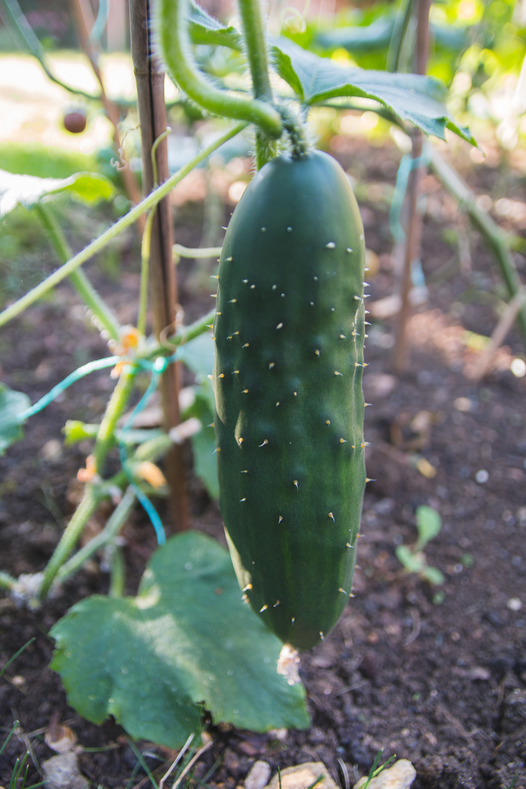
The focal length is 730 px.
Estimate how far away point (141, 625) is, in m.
0.31
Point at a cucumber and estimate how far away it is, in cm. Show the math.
Pixel: (292, 391)
Edges: (292, 159), (292, 644)
Apparent size = 644 − 159 = 485 px
Real size ≈ 16.2 cm
Depth = focal length × real size ÷ apparent size = 730 × 16.2 ÷ 485 = 24.4 cm
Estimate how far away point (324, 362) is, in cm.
23.8
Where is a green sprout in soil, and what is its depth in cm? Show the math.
Pixel: (417, 552)
Edges: (426, 505), (437, 601)
Apparent size = √((437 − 426)² + (601 − 505)²) = 97 px
Real size ≈ 5.3 cm
Depth = focal length × real size ÷ apparent size = 730 × 5.3 ÷ 97 = 39.9 cm
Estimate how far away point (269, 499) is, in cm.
25.1
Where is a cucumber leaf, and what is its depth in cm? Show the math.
Pixel: (176, 653)
Edges: (51, 634), (302, 686)
Apparent size = √((302 − 51)² + (686 − 634)²) = 256 px
Real size ≈ 10.9 cm
Depth = focal length × real size ÷ apparent size = 730 × 10.9 ÷ 256 = 31.1 cm
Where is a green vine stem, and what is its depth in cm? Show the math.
Pixel: (91, 488)
Edges: (42, 599), (132, 367)
Apparent size = √((132 − 42)² + (599 − 367)²) = 249 px
Real size ≈ 11.8 cm
Depth = focal length × real size ÷ apparent size = 730 × 11.8 ÷ 249 = 34.6 cm
